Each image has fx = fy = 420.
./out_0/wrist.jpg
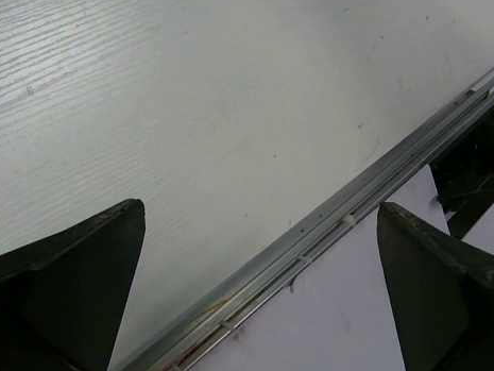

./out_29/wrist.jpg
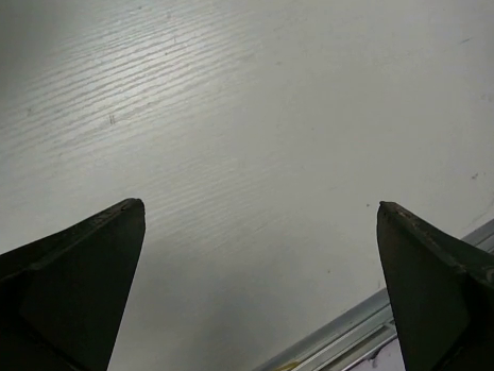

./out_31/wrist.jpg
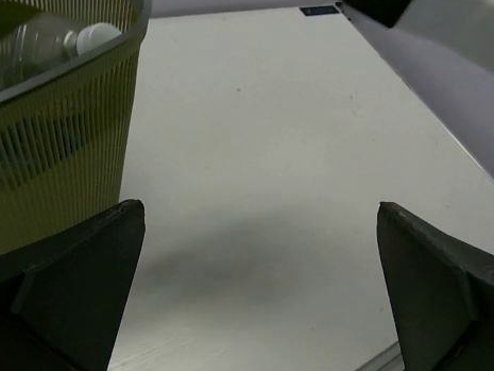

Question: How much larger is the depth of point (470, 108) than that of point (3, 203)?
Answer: 0.472 m

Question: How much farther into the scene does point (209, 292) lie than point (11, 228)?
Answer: 0.146 m

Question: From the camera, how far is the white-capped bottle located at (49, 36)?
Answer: 0.377 m

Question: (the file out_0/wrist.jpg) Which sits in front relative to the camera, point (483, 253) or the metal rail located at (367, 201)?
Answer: Point (483, 253)

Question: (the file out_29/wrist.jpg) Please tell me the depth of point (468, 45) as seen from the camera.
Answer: 0.347 m

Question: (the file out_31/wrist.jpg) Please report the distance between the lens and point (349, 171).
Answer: 0.702 m

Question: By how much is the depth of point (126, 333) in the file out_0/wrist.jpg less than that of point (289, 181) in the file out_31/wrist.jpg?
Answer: 0.333 m

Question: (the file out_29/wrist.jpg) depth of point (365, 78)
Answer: 0.322 m

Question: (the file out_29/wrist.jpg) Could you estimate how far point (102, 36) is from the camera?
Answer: 0.273 m

